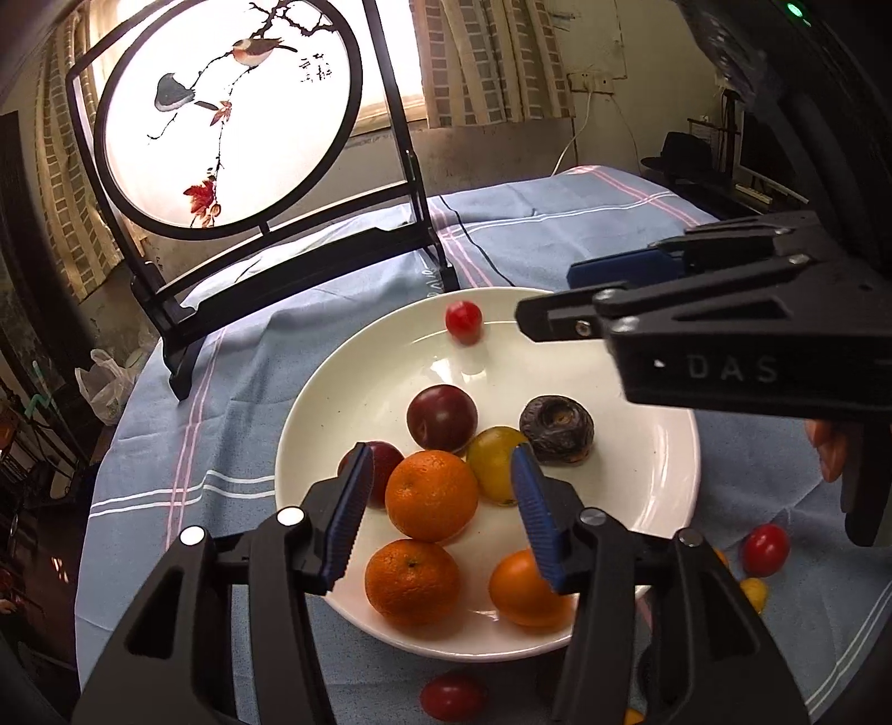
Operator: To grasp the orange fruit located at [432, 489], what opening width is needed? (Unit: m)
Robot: I'd estimate 0.043 metres.
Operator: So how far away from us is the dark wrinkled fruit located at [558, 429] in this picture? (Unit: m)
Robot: About 0.179 metres.
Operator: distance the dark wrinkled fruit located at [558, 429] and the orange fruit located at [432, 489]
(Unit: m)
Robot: Straight line: 0.079 metres.
